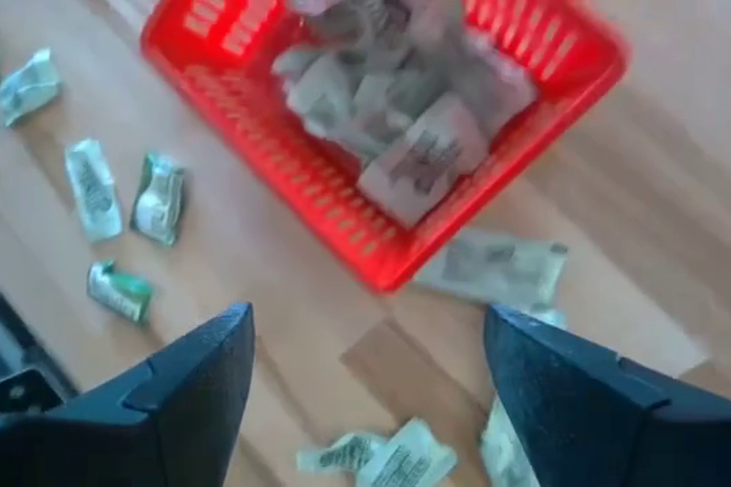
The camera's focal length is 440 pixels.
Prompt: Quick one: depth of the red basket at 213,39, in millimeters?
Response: 207 millimeters.

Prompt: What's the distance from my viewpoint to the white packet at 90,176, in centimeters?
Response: 28.1 centimeters.

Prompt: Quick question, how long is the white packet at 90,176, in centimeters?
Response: 6.3 centimeters.

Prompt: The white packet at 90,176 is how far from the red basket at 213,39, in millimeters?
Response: 134 millimeters.

